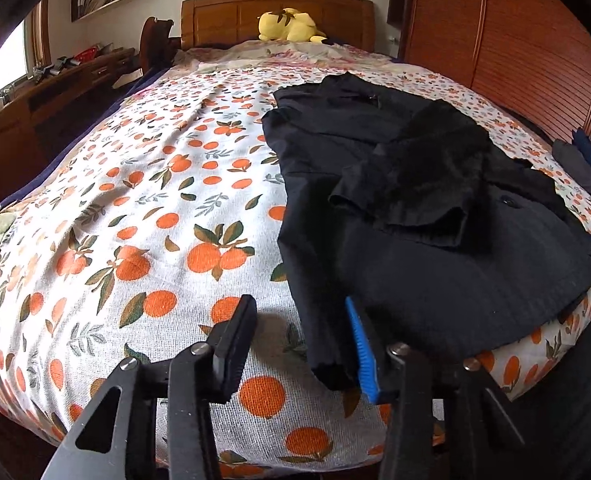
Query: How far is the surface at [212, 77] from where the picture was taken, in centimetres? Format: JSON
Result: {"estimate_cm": 64.7}
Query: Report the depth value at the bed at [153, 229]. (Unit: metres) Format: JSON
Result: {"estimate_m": 0.179}
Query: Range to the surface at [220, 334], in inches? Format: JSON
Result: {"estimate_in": 3.6}
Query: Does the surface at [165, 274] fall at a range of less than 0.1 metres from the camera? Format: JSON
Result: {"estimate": false}
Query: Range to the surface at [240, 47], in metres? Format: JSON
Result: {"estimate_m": 1.103}
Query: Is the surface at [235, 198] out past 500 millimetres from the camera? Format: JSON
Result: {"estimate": false}
